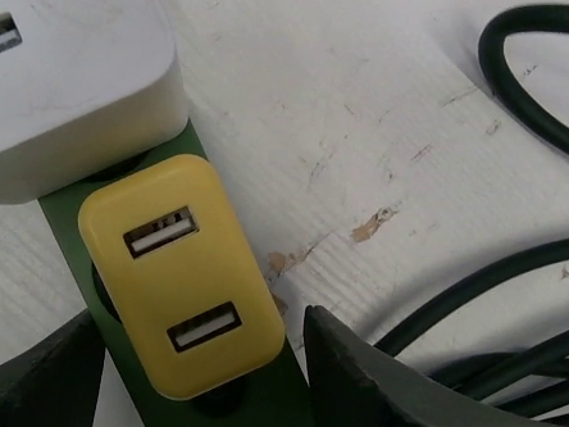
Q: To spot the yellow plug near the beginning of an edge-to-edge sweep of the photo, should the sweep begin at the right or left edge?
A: Left.
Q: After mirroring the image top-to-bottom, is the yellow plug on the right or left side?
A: Left.
